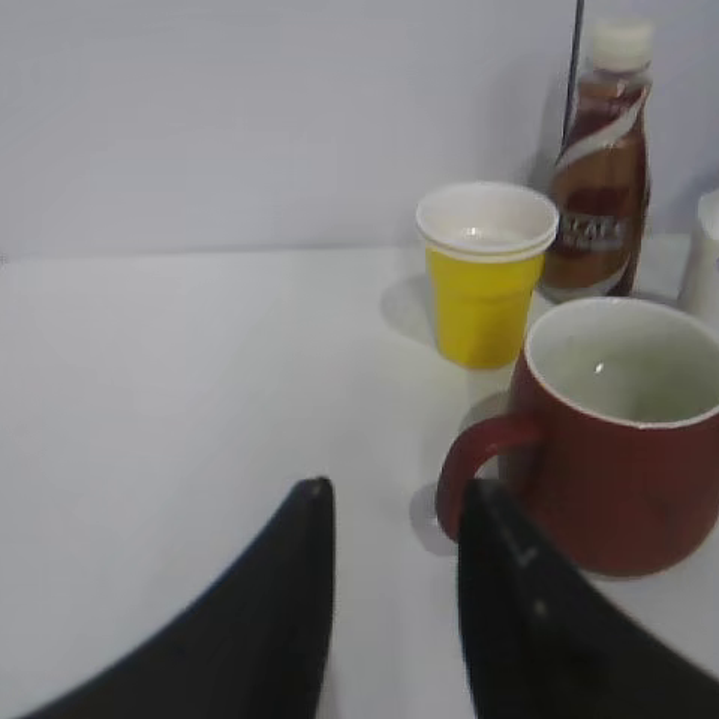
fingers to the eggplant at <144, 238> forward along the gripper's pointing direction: Eggplant not found.
